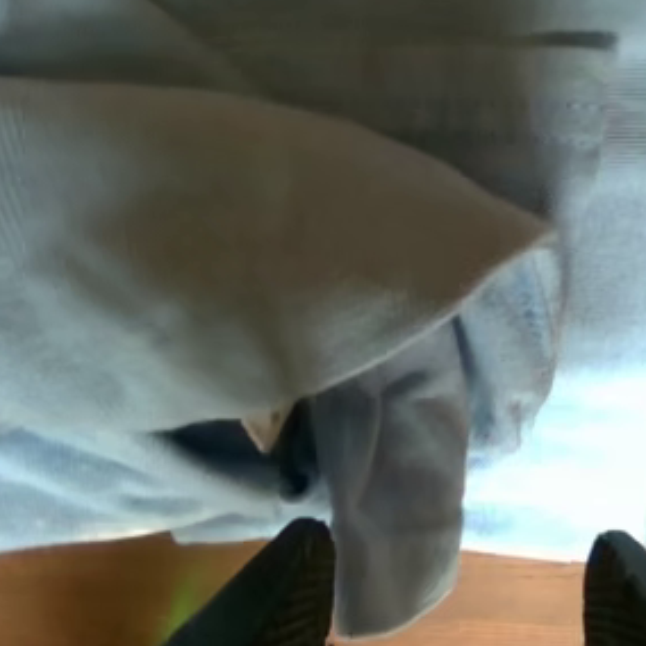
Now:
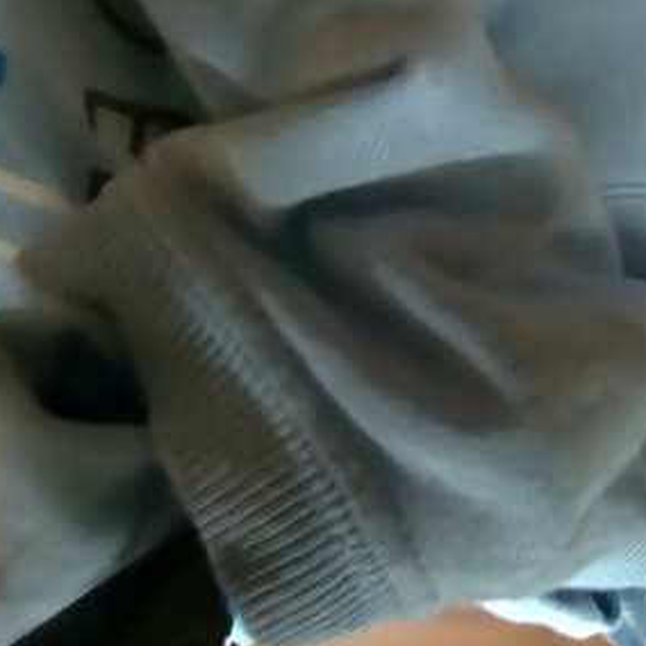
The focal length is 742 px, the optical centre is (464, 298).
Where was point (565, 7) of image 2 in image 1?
out of view
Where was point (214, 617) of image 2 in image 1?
on the gripper
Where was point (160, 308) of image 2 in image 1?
out of view
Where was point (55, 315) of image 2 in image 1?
out of view
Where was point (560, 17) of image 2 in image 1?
out of view
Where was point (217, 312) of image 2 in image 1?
out of view
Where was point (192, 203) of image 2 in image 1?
out of view
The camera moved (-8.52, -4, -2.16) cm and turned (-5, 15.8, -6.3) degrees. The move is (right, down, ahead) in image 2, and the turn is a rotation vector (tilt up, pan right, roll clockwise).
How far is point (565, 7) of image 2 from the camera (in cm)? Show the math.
In image 1: out of view, so can't triangulate
Depth ≈ 11.5 cm
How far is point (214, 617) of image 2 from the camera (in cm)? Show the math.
In image 1: it moves with the camera, so can't triangulate
Depth ≈ 8.9 cm
